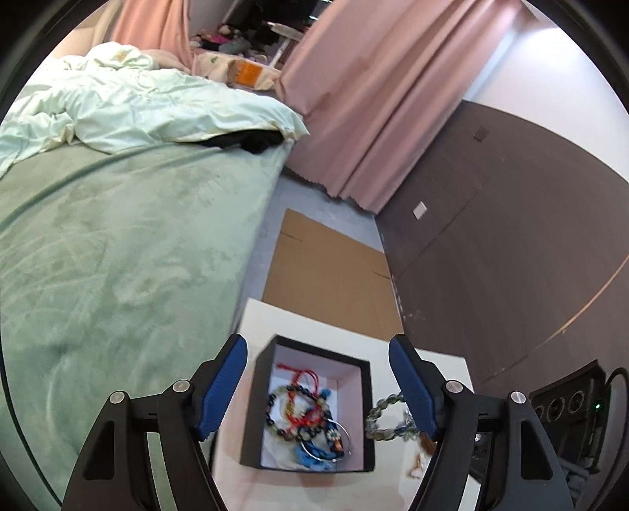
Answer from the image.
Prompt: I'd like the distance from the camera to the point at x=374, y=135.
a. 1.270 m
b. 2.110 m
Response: a. 1.270 m

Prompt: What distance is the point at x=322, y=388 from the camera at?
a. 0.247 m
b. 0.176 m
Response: a. 0.247 m

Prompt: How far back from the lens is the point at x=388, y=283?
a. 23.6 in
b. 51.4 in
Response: b. 51.4 in

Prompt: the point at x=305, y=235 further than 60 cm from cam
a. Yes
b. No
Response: a. Yes

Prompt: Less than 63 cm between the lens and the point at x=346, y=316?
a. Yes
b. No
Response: b. No

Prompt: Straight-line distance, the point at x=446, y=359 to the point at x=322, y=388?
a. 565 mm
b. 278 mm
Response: b. 278 mm

